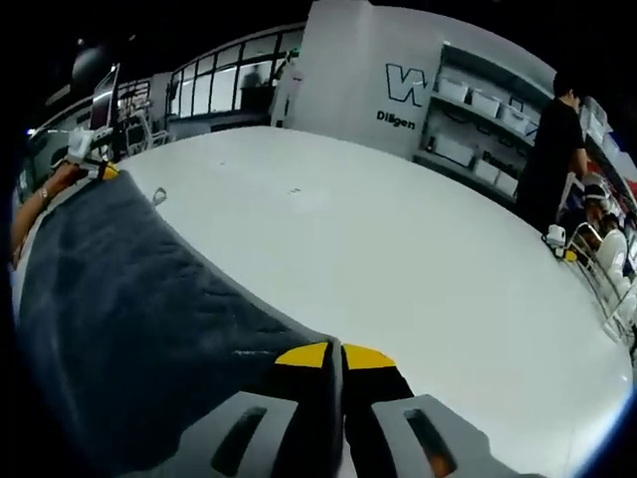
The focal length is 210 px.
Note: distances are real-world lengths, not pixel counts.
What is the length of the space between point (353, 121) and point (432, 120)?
90.8 cm

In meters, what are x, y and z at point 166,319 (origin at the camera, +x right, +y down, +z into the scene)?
(-0.106, 0.046, 0.101)

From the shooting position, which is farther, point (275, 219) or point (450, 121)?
point (450, 121)

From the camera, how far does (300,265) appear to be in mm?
183

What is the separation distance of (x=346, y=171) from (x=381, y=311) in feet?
1.113

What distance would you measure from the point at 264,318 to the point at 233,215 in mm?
150

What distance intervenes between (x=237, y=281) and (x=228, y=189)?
0.187 metres

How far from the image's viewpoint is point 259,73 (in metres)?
2.709

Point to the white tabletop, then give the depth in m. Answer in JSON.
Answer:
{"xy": [399, 250], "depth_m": 0.227}

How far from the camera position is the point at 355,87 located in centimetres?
189.8

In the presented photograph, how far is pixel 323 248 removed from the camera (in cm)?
20.8

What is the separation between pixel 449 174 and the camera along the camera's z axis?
1912 millimetres

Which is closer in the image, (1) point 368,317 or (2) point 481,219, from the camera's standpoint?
(1) point 368,317

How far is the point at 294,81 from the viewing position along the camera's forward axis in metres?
1.885

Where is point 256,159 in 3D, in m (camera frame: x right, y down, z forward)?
(-0.160, -0.192, 0.411)

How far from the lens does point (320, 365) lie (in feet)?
0.276

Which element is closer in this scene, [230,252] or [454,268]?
[230,252]

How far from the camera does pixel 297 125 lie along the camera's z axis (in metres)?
2.328
